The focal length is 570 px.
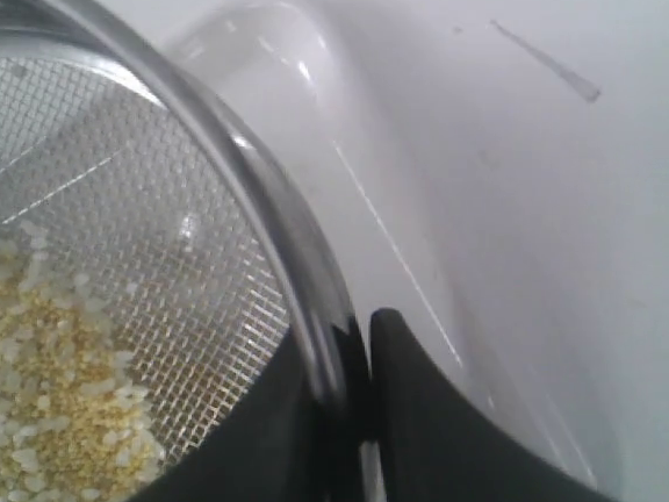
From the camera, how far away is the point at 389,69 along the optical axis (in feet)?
0.586

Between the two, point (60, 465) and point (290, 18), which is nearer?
point (60, 465)

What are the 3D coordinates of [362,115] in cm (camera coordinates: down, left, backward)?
(-4.3, -0.9, -18.0)

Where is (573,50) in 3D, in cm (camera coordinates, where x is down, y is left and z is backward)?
(-5.8, -6.9, -16.5)

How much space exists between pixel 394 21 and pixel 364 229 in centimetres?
6.7

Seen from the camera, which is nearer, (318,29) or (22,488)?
(22,488)

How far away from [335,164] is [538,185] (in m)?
0.062

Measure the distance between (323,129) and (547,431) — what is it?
11.2 cm

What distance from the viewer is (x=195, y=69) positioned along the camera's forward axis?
0.198 metres

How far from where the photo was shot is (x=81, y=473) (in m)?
0.152

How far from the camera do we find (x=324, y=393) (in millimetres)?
92

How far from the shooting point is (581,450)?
6.40 inches

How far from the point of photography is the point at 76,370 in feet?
0.504

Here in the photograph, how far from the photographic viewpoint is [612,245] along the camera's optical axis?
0.161 metres

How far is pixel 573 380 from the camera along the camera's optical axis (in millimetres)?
164

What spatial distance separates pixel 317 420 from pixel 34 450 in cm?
9.9

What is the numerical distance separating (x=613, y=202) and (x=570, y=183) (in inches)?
0.49

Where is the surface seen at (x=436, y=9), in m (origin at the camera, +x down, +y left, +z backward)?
(-0.075, -0.032, -0.177)

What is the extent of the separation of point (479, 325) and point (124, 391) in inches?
3.95

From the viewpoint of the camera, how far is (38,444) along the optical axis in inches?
6.02

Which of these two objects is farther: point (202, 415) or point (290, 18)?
point (290, 18)
